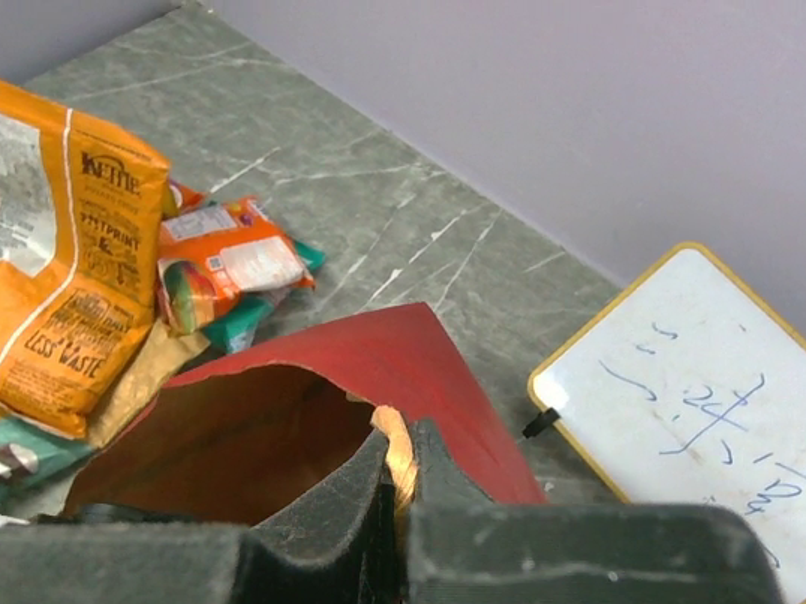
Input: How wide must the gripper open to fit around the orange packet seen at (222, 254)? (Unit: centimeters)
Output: 12.5
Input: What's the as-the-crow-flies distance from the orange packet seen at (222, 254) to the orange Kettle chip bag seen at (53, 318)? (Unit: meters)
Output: 0.152
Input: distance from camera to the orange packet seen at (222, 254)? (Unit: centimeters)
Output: 53.3
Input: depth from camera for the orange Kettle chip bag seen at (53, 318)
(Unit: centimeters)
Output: 50.3
